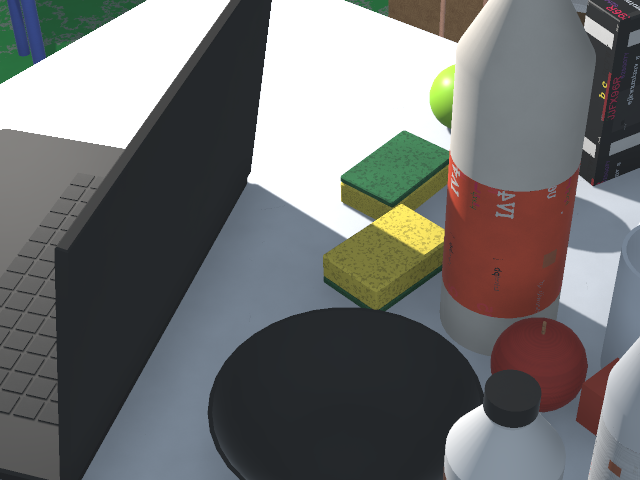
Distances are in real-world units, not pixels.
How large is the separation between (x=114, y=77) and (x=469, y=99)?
0.517 metres

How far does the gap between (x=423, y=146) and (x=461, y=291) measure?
0.689ft

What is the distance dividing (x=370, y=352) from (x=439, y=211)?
19.7 cm

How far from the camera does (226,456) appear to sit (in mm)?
756

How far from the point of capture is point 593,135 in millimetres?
1006

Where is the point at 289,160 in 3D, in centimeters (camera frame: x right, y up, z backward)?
(-2.7, 7.1, -106.9)

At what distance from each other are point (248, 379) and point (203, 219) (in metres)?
0.151

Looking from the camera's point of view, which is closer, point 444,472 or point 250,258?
point 444,472

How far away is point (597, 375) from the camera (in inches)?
32.08

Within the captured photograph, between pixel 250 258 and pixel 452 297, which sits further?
pixel 250 258

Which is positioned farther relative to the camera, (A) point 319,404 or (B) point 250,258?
(B) point 250,258

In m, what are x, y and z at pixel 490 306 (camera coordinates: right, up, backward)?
(0.121, -0.047, -0.851)

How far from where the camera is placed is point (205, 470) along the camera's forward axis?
80.8cm

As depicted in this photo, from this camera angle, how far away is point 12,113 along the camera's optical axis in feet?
3.718

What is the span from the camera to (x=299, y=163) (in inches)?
41.94

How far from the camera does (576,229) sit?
990mm

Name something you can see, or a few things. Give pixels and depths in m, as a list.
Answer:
- sponge (396, 176): 1.002 m
- bowl (340, 398): 0.848 m

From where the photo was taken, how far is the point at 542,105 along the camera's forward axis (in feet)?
2.419
